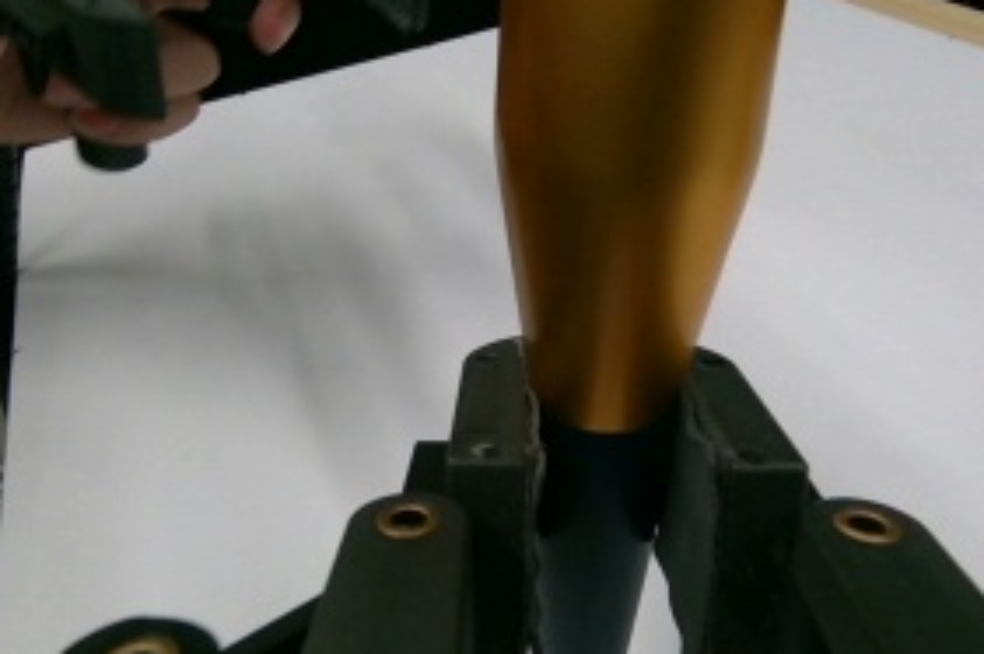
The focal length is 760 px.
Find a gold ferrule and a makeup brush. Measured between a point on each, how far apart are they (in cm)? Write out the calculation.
Gold ferrule: at (635, 54), depth ~ 5.7 cm
Makeup brush: at (646, 1), depth ~ 5.5 cm
Difference across the image ~ 0.3 cm
Depth difference = 5.7 - 5.5 = 0.2 cm
Straight-line distance = sqrt(difference across the image**2 + depth difference**2) = sqrt(0.3**2 + 0.2**2) = 0.4 cm
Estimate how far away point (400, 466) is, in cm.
23.9
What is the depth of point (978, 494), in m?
0.207
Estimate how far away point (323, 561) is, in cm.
21.6
